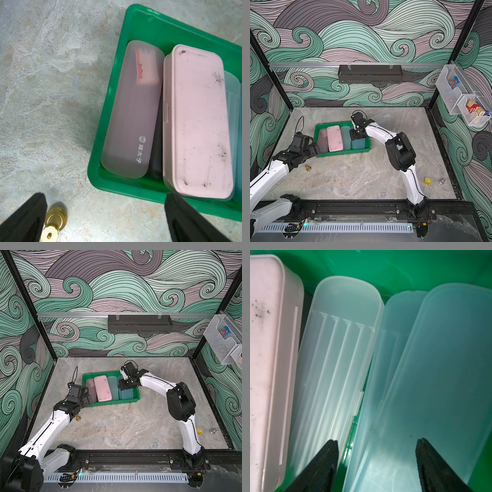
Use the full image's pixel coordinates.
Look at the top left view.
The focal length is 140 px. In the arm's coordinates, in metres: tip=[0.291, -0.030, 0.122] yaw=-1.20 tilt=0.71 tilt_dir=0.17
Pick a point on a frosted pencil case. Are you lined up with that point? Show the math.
Frosted pencil case: pixel (130, 113)
Going straight down, the gripper lands at: (98, 183)
Gap right in the image ~ 0.053 m
Gap up in the image ~ 0.087 m
Image right, in the arm's axes = (cos(yaw), sin(yaw)) = (cos(-1.20), sin(-1.20)) = (0.362, -0.932)
Image up, in the arm's axes = (-sin(yaw), cos(yaw)) = (0.932, 0.362)
Move = gap right * image right + gap up * image up = 0.053 * (0.362, -0.932) + 0.087 * (0.932, 0.362) = (0.100, -0.018) m
Goal = tip + move = (0.291, -0.030) + (0.100, -0.018) = (0.391, -0.048) m
Distance to move = sqrt(0.100**2 + (-0.018)**2) = 0.102 m
Lined up (within 0.02 m)? 0.102 >= 0.02, so no
